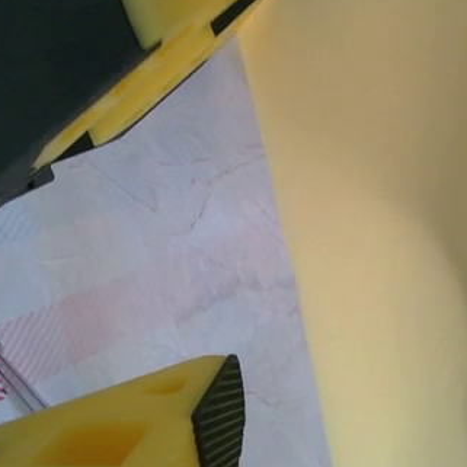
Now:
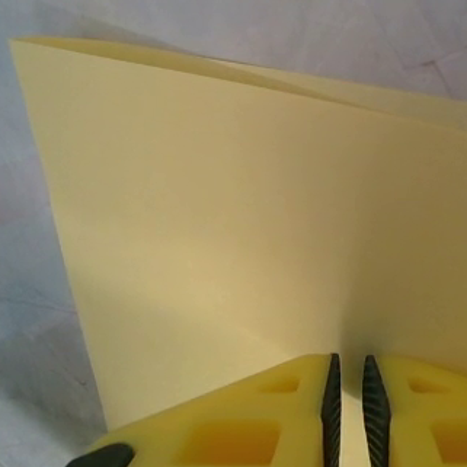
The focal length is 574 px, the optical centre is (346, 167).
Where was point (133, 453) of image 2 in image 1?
on the gripper
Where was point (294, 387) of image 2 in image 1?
on the gripper
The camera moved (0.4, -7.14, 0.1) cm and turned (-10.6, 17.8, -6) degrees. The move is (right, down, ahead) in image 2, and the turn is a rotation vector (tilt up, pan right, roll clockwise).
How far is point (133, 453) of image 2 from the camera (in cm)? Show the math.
Match in image 1: it moves with the camera, so can't triangulate
Depth ≈ 6.1 cm
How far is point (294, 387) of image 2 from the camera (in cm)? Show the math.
Match in image 1: it moves with the camera, so can't triangulate
Depth ≈ 7.8 cm
